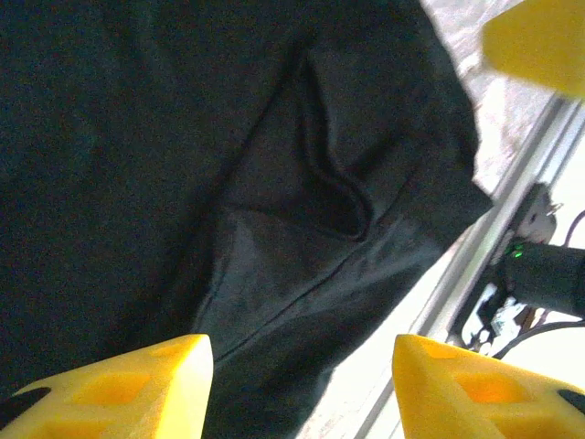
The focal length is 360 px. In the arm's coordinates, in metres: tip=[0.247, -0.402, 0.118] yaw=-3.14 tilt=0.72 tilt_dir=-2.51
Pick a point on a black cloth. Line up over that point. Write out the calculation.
Black cloth: pixel (240, 173)
Going straight down, the gripper lands at: (206, 296)
Gap right in the image ~ 0.024 m
Gap up in the image ~ 0.054 m
Image right, in the arm's axes = (cos(yaw), sin(yaw)) = (cos(-3.14), sin(-3.14)) = (-1.000, -0.002)
Image up, in the arm's axes = (-sin(yaw), cos(yaw)) = (0.002, -1.000)
Move = gap right * image right + gap up * image up = 0.024 * (-1.000, -0.002) + 0.054 * (0.002, -1.000) = (-0.024, -0.054) m
New position = tip + move = (0.247, -0.402) + (-0.024, -0.054) = (0.223, -0.456) m
Length of the move = sqrt((-0.024)**2 + (-0.054)**2) = 0.059 m
Lined up already (within 0.02 m)? 0.059 >= 0.02, so no
